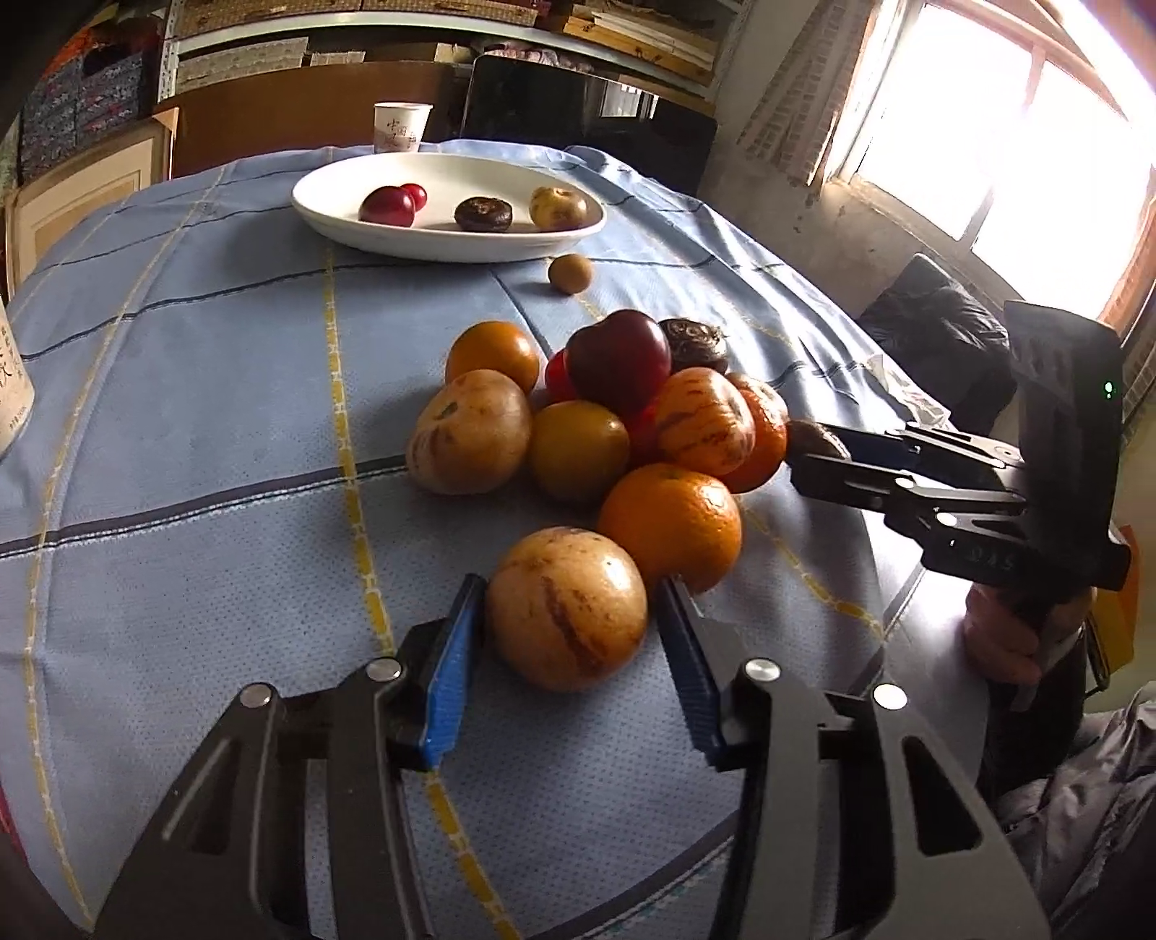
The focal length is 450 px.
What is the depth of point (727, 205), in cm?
145.2
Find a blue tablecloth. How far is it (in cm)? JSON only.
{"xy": [217, 449], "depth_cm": 13.7}
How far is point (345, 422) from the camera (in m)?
0.16
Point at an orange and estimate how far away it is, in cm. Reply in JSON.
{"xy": [673, 525], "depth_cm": 12.4}
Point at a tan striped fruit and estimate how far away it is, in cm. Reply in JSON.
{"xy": [568, 608], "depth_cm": 9.8}
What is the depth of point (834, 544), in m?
0.18
